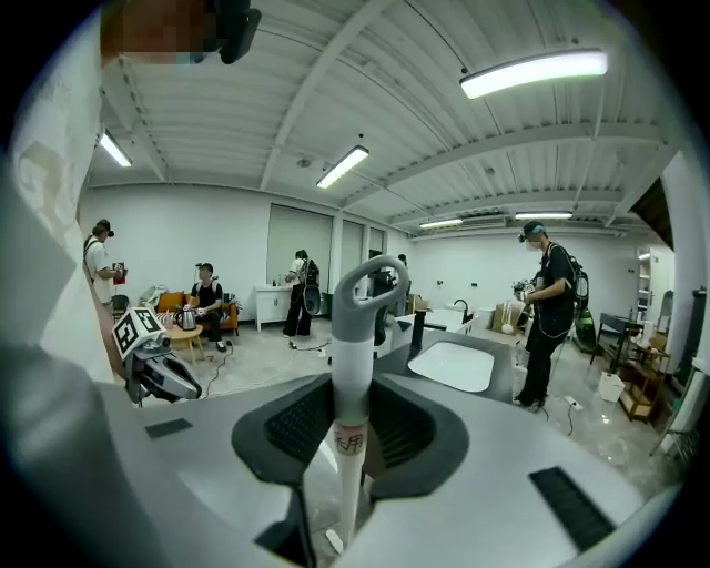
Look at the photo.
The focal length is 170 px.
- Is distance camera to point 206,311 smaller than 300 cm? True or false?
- True.
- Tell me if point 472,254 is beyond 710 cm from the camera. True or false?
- False.
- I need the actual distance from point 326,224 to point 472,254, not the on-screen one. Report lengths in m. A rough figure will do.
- 4.00 m.
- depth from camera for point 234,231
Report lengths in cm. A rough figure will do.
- 270 cm.
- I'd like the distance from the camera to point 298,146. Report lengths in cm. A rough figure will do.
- 185 cm.
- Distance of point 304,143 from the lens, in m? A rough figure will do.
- 1.79 m.
